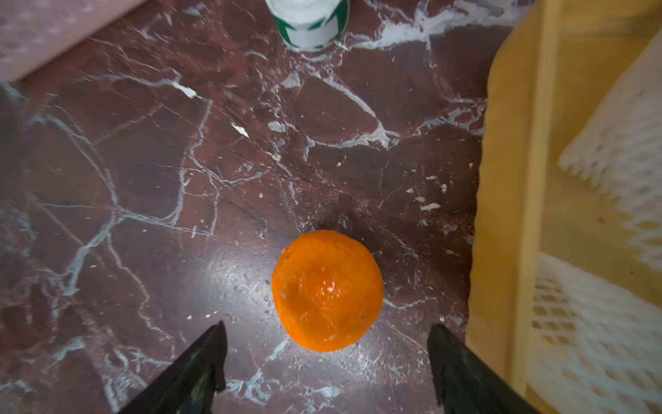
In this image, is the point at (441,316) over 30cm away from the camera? no
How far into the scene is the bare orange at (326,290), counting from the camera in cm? 12.2cm
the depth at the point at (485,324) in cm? 11.6cm
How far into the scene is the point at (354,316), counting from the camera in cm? 12.1cm
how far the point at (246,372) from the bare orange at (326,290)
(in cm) 10.6cm
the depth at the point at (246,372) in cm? 17.1cm
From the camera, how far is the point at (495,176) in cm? 11.9cm
